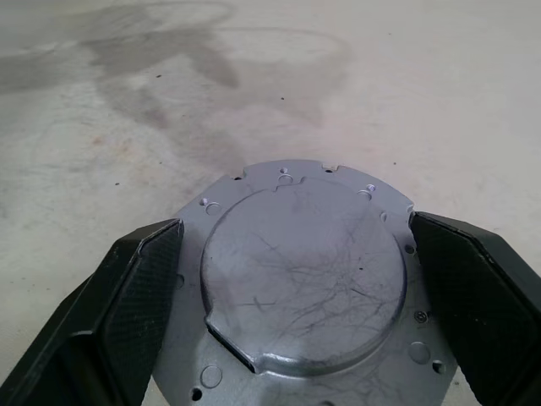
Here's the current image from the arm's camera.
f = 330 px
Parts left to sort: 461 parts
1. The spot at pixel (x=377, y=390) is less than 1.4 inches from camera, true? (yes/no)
No.
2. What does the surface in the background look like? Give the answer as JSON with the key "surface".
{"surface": "pale, off-white flat surface with stains and small dark specks"}
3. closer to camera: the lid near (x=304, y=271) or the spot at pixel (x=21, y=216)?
The lid near (x=304, y=271).
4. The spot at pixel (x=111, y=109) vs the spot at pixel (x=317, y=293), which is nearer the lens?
The spot at pixel (x=317, y=293).
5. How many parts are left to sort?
461 parts
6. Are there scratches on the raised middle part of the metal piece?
Yes, the raised middle part has scratches on it.
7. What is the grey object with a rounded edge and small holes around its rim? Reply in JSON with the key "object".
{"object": "metal plate or cover"}
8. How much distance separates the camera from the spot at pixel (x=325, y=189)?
4.2 inches.
